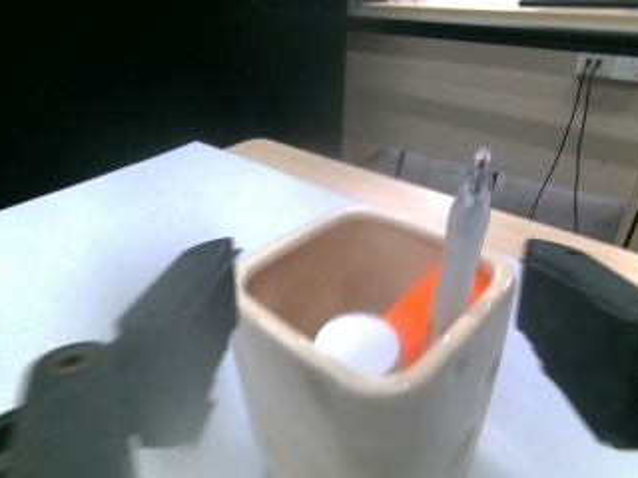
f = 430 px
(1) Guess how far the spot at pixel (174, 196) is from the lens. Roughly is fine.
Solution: 44 centimeters.
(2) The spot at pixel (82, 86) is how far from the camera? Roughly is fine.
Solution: 102 centimeters.
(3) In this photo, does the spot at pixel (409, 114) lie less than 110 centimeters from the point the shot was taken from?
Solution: No.
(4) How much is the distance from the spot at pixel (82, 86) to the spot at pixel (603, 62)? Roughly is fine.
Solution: 129 centimeters.
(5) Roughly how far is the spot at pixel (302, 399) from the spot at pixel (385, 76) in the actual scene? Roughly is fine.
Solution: 159 centimeters.
